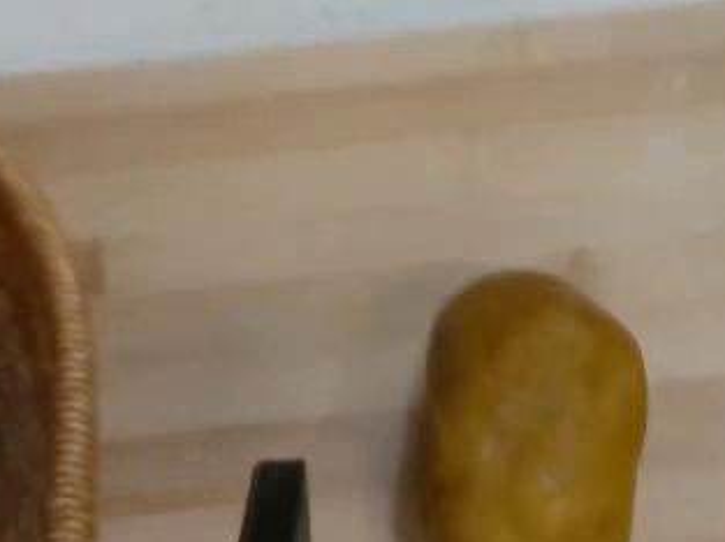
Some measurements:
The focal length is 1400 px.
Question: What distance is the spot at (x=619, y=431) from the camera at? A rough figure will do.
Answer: 14 in

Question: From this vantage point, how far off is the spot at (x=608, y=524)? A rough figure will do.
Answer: 14 in

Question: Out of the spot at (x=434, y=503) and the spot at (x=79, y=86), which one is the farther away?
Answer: the spot at (x=79, y=86)

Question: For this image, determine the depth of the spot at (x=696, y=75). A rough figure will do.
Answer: 18 in

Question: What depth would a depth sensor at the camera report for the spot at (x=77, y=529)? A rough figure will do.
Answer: 13 in

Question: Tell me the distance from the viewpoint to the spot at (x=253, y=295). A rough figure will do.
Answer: 17 in

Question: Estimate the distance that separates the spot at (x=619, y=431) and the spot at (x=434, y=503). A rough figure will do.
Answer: 2 in

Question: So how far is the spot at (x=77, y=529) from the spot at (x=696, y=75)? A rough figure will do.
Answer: 10 in

